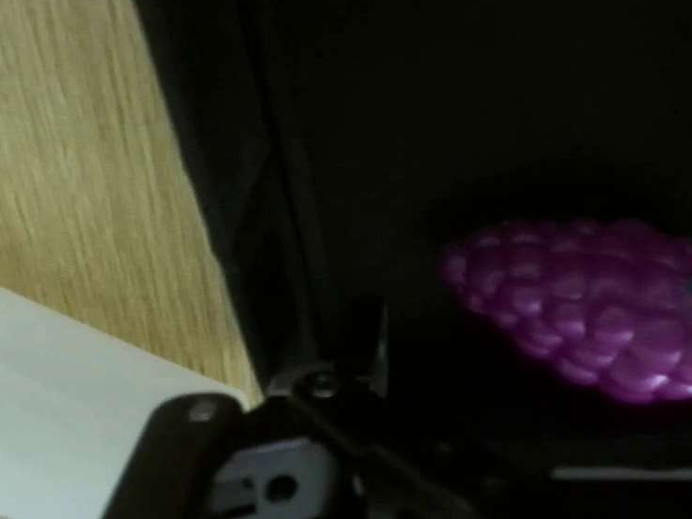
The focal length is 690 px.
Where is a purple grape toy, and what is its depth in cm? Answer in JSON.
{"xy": [581, 285], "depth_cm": 16.8}
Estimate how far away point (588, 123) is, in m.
0.19
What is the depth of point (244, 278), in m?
0.14
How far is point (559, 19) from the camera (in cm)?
17.8
